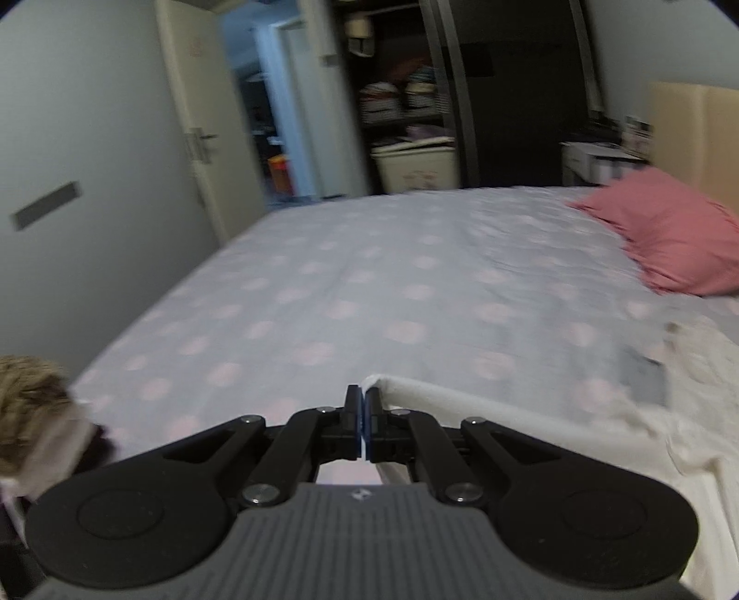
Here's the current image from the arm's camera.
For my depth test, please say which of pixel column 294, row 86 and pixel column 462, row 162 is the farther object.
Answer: Of the two, pixel column 294, row 86 and pixel column 462, row 162, the farther is pixel column 294, row 86.
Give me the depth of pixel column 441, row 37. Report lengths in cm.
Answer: Measured from the camera, pixel column 441, row 37 is 172 centimetres away.
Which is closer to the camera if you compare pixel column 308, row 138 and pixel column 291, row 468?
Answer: Comparing pixel column 308, row 138 and pixel column 291, row 468, the smaller distance from the camera belongs to pixel column 291, row 468.
